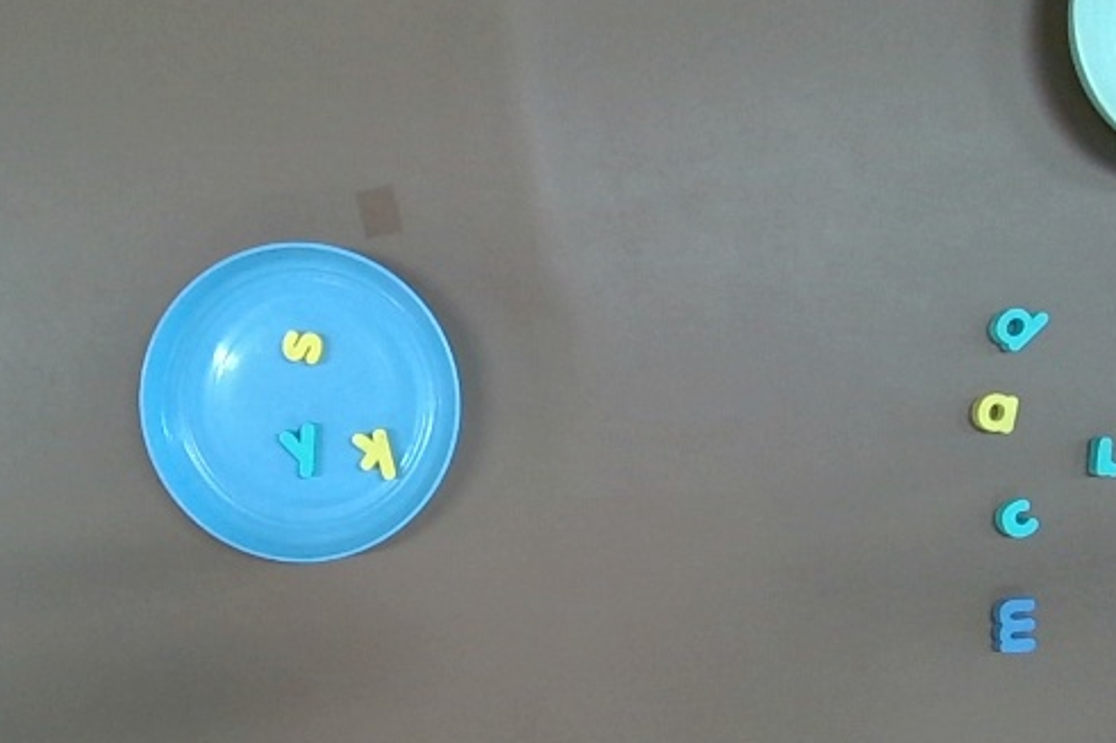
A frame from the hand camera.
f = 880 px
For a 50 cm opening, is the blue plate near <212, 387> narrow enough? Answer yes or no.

yes

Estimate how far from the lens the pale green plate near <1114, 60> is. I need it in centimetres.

53.3 cm

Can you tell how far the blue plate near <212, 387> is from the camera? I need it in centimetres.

56.0 cm

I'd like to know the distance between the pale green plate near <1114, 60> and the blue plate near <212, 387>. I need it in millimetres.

591 mm

